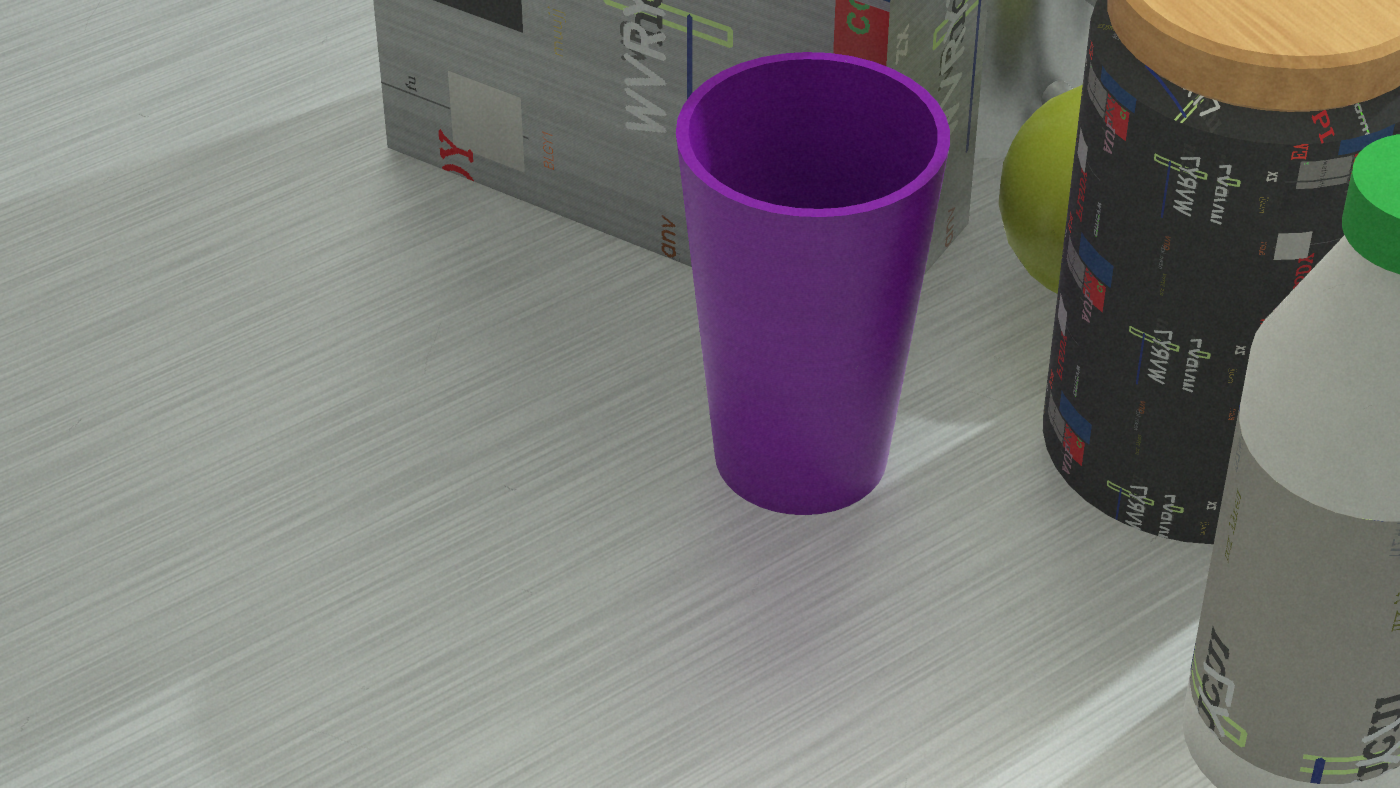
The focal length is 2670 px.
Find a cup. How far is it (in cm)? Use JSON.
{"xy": [805, 273], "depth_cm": 62.5}
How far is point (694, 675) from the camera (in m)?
0.649
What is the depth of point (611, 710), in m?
0.641
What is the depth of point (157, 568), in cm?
67.5
